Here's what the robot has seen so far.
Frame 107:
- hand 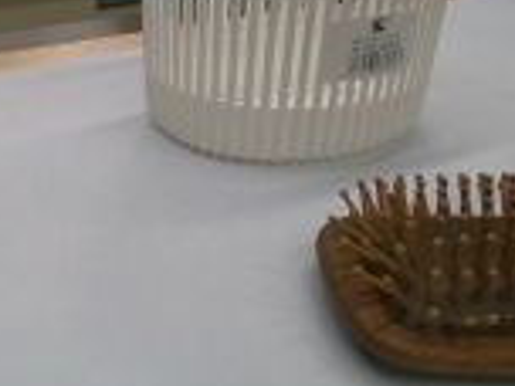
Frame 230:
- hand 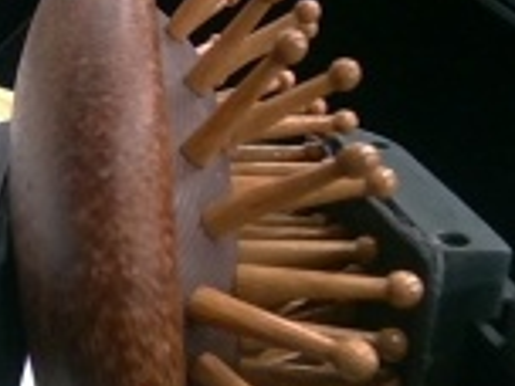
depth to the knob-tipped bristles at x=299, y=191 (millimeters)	92
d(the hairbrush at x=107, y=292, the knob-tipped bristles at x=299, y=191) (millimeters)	32
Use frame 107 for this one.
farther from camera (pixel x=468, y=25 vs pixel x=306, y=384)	pixel x=468, y=25
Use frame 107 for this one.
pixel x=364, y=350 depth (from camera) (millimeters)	249
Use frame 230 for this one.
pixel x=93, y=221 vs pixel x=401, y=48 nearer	pixel x=93, y=221
